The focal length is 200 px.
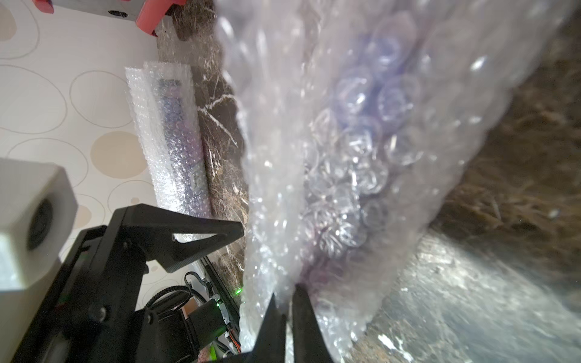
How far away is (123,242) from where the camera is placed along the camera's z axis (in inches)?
5.39

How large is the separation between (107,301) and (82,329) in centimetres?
1.3

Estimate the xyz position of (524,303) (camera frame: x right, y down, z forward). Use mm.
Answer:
(91, 44, 78)

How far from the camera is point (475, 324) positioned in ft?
0.30

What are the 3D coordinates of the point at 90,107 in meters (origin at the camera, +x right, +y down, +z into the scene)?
(-0.397, -0.137, 0.405)

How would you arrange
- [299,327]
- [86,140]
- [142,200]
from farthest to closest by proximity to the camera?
[142,200] > [86,140] > [299,327]

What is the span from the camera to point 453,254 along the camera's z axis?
0.09 meters

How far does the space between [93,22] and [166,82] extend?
0.940ft

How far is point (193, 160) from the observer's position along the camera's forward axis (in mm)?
296

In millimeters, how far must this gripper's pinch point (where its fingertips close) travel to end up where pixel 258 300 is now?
26

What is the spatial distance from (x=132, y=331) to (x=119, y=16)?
0.34 m

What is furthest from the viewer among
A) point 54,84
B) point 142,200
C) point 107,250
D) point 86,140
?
point 142,200

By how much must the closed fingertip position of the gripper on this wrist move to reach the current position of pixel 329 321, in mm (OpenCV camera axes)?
(20, 17, 10)

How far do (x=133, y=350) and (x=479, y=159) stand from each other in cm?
20.7

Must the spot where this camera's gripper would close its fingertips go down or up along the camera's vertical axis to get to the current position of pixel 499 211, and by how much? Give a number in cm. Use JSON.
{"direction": "up", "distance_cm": 4.0}

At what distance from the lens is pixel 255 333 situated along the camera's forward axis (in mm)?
66

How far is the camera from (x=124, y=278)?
5.09 inches

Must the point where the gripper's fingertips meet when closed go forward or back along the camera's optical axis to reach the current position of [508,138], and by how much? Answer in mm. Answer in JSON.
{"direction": "back", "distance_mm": 24}

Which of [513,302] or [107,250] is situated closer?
[513,302]

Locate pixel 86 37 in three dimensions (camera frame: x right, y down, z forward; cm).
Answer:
(-37.1, -24.4, 37.1)

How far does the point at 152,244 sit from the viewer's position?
153 millimetres

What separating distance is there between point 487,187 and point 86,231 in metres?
0.22

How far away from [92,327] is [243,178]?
0.514 feet

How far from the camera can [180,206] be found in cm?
30.7

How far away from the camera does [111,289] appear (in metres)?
0.12

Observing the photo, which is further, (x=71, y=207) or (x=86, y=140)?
(x=86, y=140)

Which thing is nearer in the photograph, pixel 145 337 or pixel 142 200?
pixel 145 337
